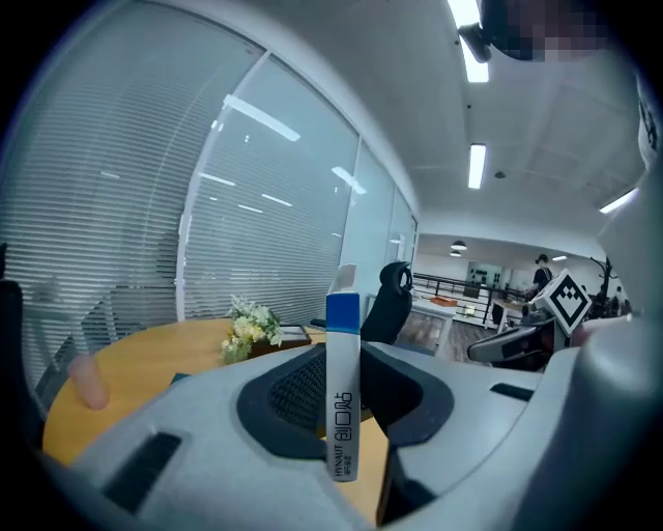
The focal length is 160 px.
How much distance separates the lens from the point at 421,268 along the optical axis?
14.262ft

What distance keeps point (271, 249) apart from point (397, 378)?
90.0cm

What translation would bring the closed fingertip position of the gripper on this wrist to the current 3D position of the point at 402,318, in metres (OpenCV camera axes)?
(0.259, 0.161, 0.472)

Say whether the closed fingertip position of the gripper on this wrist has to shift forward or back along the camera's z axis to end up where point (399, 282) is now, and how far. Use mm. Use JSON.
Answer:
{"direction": "forward", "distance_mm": 565}

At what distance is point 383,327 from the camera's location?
706 millimetres

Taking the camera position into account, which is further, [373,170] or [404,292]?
[373,170]

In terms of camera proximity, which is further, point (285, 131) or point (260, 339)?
point (285, 131)

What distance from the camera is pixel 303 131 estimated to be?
85.3 cm

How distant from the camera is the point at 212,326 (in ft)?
1.85

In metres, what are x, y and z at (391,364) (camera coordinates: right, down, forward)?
(0.030, 0.053, 0.073)

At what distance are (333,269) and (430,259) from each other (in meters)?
3.99

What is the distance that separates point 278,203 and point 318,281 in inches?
24.68

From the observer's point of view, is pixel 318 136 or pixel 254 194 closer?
pixel 254 194

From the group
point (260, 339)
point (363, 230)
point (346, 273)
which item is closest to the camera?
point (346, 273)

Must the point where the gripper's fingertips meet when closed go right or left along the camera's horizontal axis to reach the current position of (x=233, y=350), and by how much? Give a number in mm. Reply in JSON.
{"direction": "left", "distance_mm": 280}

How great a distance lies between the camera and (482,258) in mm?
3264

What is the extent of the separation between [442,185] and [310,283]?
11.409 ft

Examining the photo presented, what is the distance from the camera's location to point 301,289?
107.5 centimetres

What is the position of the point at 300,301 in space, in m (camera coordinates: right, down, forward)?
(-0.248, 0.255, 1.079)

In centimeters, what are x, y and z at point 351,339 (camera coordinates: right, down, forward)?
(1.0, 4.9, 9.8)

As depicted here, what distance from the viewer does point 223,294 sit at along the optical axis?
2.203 feet

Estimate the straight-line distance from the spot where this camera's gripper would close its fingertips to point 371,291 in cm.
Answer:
193.9

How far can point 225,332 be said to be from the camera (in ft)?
1.81

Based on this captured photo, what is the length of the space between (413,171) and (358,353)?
3.57m

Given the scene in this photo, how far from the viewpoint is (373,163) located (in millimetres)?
1589

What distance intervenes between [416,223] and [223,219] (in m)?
3.94

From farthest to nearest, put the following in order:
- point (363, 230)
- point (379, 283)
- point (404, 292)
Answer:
1. point (379, 283)
2. point (363, 230)
3. point (404, 292)
